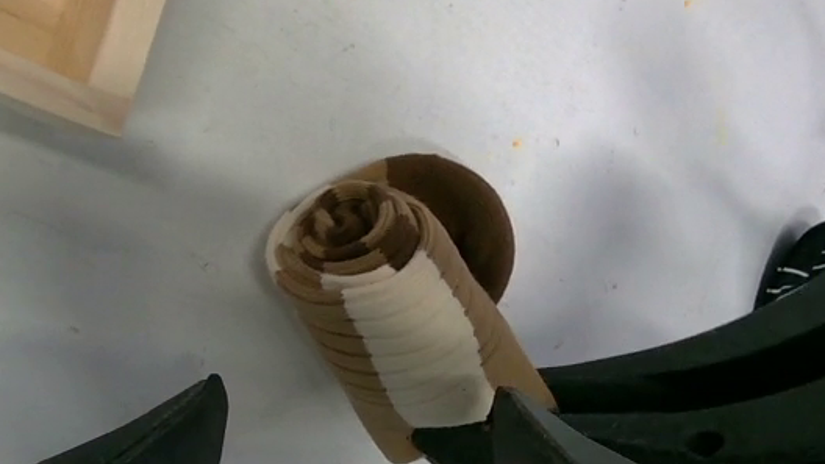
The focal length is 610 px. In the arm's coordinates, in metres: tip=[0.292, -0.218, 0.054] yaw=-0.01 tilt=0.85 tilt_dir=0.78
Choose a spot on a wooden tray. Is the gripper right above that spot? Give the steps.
Wooden tray: at (42, 24)
Where the gripper would land: (332, 381)
Error right in the picture ≈ -0.051 m
Error up in the picture ≈ 0.082 m
Picture right, in the arm's axes = (cos(yaw), sin(yaw)) = (cos(-0.01), sin(-0.01)) = (1.000, -0.010)
Picture up, in the arm's axes = (-sin(yaw), cos(yaw)) = (0.010, 1.000)
Move = error right × picture right + error up × picture up = -0.051 × (1.000, -0.010) + 0.082 × (0.010, 1.000) = (-0.050, 0.083) m
Target = tip + move = (0.292, -0.218) + (-0.050, 0.083) = (0.242, -0.135) m
Length of the move = √((-0.050)² + 0.083²) = 0.097 m
Lined up (within 0.02 m)? 0.097 ≥ 0.02, so no
